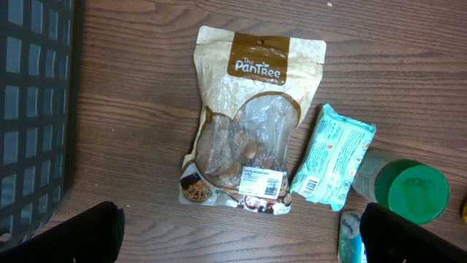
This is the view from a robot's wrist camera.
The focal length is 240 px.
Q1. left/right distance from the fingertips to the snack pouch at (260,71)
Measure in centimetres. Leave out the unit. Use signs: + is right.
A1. 3.0

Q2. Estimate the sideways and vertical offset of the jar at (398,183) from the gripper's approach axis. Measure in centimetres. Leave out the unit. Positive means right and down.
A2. 16.9, 8.2

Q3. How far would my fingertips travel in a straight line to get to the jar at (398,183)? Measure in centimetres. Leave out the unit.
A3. 22.5

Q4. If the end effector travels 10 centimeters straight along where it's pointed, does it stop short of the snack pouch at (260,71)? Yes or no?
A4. Yes

